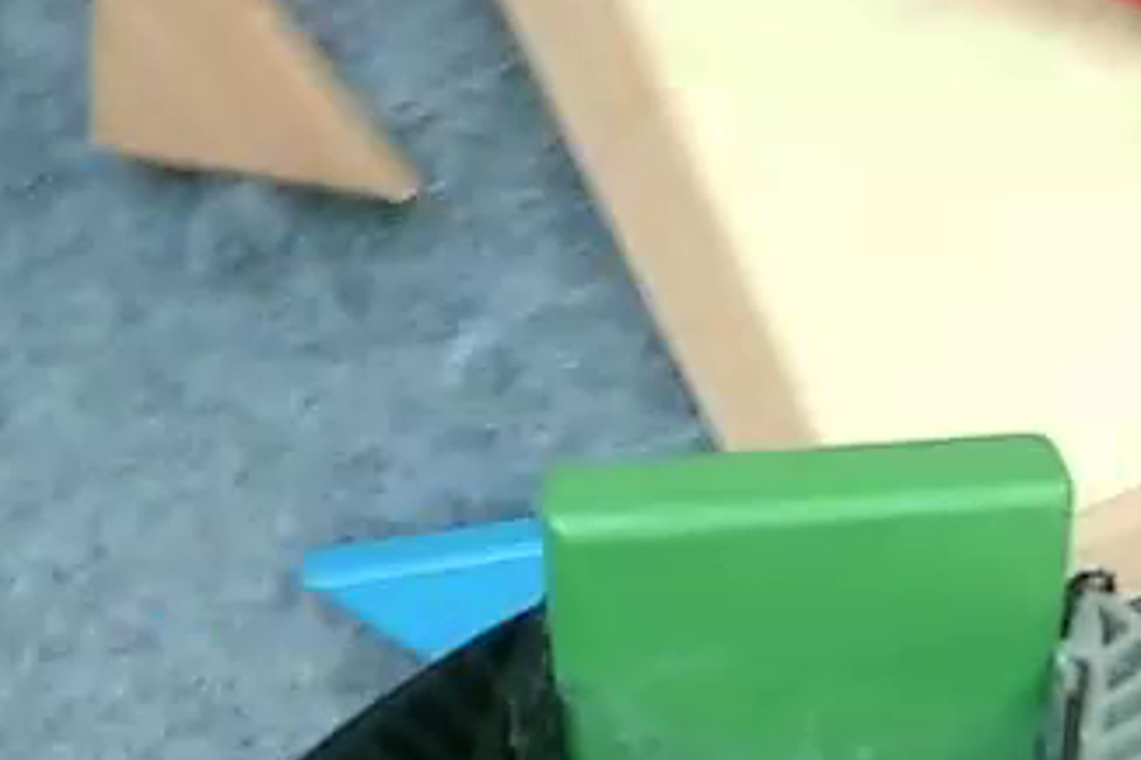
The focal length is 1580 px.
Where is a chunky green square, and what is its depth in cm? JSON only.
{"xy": [806, 667], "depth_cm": 12.3}
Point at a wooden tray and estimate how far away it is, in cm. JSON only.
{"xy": [589, 110], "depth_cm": 16.4}
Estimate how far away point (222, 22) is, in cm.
16.1
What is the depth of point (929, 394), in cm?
18.4
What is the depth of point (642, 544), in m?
0.117
